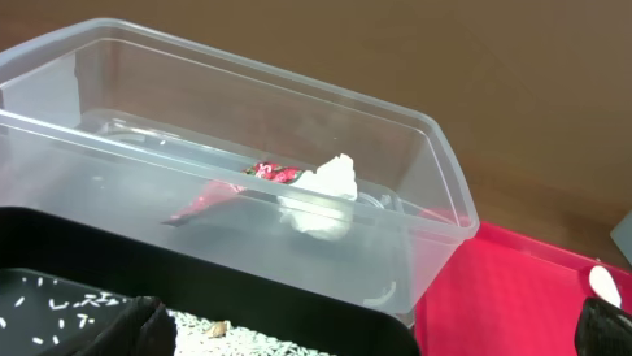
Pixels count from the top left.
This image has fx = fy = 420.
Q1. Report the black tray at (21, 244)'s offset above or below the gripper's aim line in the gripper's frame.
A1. down: 7.7 centimeters

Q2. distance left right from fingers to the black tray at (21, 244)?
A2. left: 21.2 centimeters

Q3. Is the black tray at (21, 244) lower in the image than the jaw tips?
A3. no

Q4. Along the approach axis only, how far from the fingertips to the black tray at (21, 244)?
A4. 13.2 centimeters

